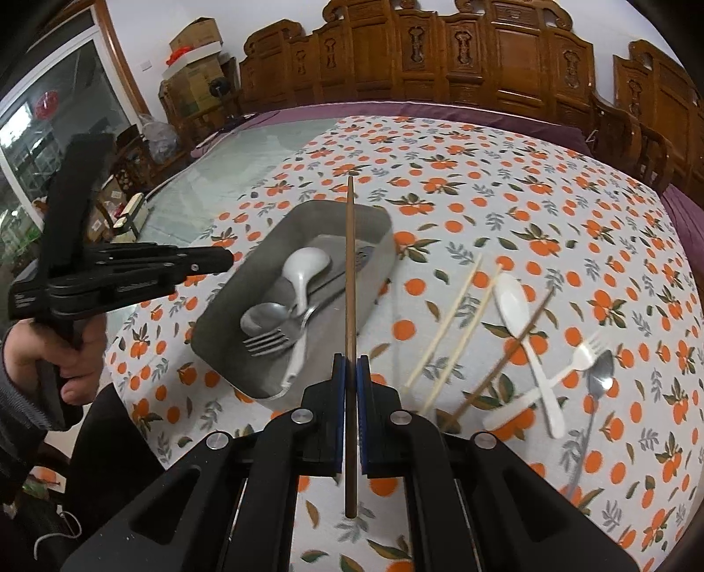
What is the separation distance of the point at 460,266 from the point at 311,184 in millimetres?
288

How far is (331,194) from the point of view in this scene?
1.281 feet

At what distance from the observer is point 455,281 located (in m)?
0.26

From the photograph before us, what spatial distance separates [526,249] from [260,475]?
1.047 feet

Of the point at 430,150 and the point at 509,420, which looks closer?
the point at 509,420

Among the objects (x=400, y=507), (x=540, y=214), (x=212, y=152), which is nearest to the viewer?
(x=400, y=507)

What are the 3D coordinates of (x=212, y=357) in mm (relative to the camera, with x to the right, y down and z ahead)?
(-134, 59, 236)

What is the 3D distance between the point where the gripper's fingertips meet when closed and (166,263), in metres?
0.13

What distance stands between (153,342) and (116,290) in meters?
0.25

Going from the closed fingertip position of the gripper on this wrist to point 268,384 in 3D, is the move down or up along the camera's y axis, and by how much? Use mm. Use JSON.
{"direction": "down", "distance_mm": 43}

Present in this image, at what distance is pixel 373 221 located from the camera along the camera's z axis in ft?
0.91

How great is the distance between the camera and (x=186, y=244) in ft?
1.40

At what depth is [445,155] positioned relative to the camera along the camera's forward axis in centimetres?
40.8

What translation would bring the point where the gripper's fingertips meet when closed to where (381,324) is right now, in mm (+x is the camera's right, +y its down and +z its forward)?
(27, -12, 117)

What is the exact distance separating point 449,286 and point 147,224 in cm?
72.7

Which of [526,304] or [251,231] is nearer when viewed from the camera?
[526,304]

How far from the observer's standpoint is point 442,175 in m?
0.37

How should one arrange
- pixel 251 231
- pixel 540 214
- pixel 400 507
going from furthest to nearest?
1. pixel 251 231
2. pixel 540 214
3. pixel 400 507

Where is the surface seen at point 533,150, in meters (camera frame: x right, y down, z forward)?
(0.368, -0.295, 0.390)

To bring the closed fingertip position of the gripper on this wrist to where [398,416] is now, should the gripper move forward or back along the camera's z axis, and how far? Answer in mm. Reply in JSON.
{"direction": "back", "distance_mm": 49}

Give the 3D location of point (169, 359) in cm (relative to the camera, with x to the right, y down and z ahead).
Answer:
(-22.2, 7.7, 27.3)

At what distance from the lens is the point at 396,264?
284mm

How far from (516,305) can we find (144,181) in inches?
65.65

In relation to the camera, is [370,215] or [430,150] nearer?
[370,215]

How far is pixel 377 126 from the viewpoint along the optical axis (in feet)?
1.80

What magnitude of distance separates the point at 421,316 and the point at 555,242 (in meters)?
0.20

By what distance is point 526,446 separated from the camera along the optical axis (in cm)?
15.3
